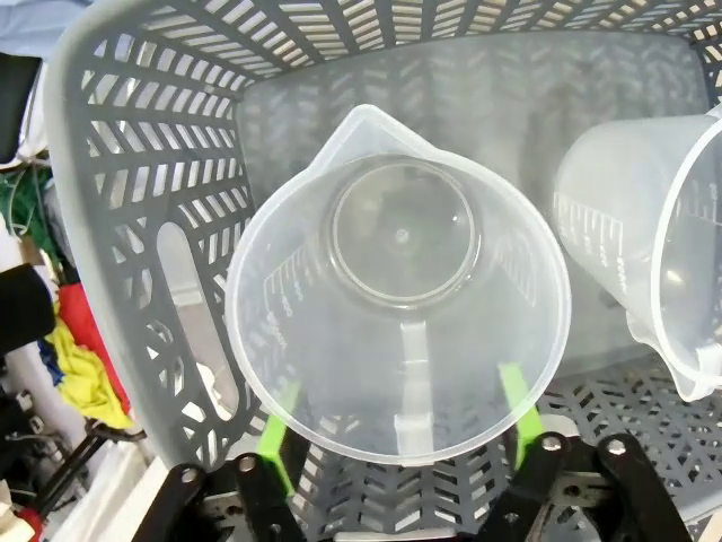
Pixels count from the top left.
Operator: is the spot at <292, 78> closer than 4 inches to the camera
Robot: no
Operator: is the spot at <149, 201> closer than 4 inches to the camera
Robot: no
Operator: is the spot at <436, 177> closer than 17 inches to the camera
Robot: yes
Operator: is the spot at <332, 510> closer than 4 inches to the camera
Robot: no
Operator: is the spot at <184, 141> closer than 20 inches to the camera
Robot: yes
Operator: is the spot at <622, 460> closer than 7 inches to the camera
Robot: yes
